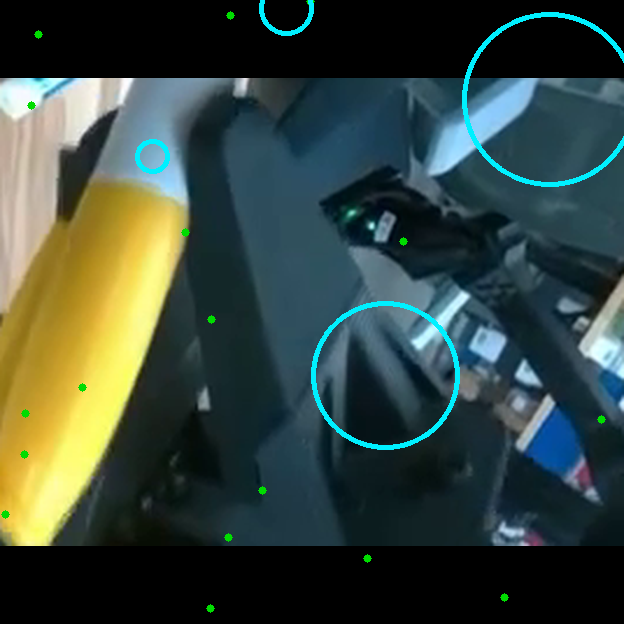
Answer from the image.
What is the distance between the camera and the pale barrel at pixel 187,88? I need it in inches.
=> ~3.3 in
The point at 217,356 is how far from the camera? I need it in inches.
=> ~3.6 in
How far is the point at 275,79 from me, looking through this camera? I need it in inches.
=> ~3.5 in
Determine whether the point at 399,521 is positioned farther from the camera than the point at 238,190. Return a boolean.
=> True
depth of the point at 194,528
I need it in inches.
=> ~5.3 in
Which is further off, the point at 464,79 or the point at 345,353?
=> The point at 464,79
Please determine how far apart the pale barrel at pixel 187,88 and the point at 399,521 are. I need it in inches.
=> ~2.8 in
